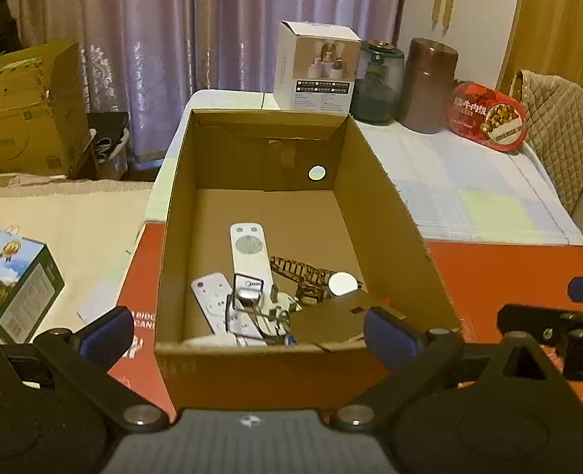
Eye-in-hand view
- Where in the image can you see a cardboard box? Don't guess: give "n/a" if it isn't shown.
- (386, 224)
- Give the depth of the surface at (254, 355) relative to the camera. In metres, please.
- The depth is 0.209 m.
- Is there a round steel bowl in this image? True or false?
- False.
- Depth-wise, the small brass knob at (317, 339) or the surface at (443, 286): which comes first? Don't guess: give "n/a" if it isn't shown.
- n/a
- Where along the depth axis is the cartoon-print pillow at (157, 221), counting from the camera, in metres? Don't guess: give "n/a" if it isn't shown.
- n/a
